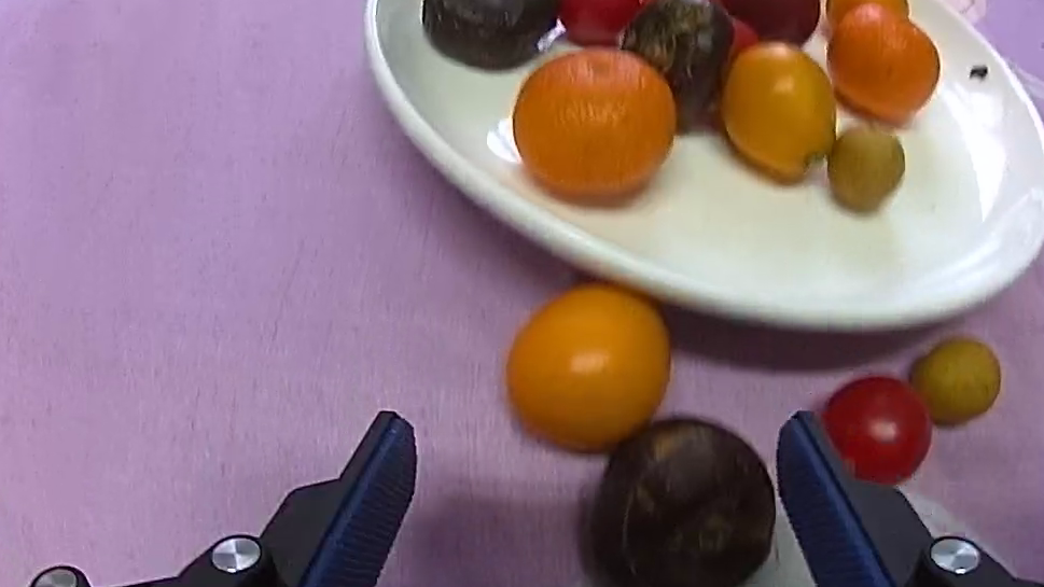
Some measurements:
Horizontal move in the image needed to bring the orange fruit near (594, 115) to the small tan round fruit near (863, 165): right.
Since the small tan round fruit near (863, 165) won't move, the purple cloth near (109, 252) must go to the right in the image to meet it.
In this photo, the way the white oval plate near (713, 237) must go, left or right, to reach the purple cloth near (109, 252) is left.
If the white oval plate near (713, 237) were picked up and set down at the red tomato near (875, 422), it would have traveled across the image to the right.
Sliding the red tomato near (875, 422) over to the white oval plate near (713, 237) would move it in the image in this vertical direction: up.
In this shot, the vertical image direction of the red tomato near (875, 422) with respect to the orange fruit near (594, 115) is down.
